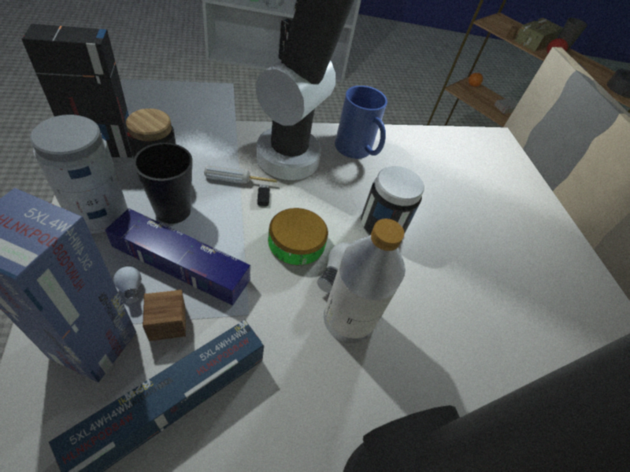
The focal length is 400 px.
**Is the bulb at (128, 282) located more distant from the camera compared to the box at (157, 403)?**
Yes

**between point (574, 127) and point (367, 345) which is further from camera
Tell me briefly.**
The more distant is point (574, 127).

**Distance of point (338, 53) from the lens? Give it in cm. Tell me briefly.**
The depth is 247.2 cm.

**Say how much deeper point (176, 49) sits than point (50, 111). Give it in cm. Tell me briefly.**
49.4 cm more distance.

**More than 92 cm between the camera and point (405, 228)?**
No

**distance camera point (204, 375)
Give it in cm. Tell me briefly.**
Looks like 41.3 cm.

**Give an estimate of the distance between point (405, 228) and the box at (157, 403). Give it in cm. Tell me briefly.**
roughly 40.1 cm

